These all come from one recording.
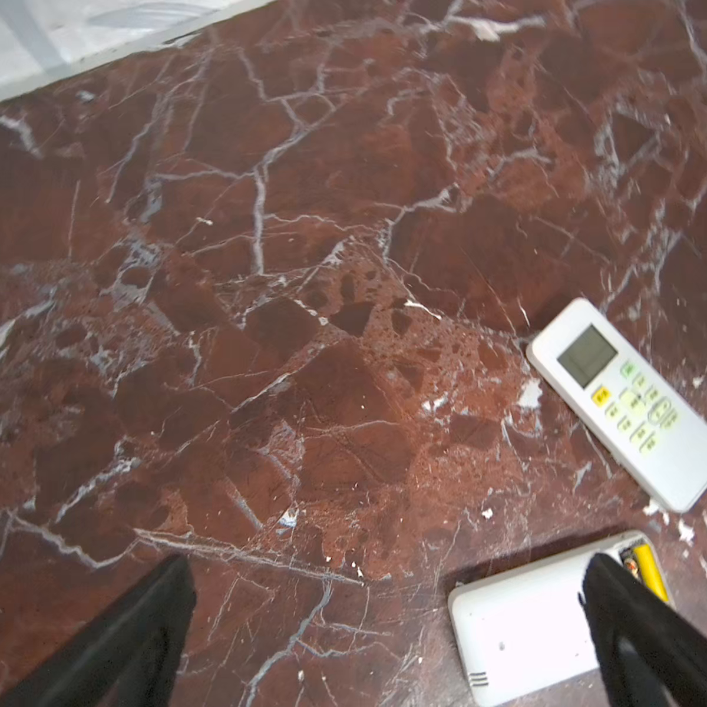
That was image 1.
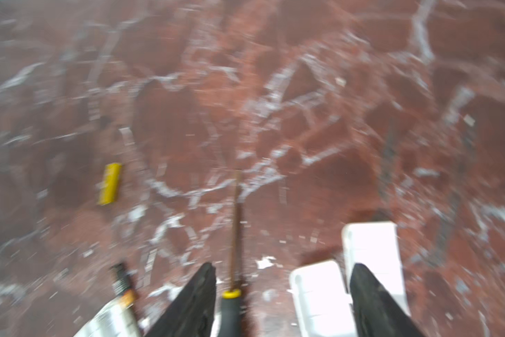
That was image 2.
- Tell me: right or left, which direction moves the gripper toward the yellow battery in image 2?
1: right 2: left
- 2
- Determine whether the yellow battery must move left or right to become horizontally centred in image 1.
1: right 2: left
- 2
